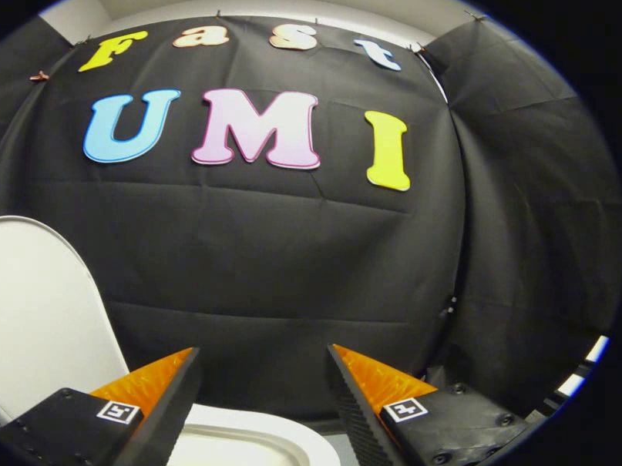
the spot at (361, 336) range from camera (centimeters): 78.7
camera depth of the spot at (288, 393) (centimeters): 71.8
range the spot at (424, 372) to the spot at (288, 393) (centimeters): 61.8
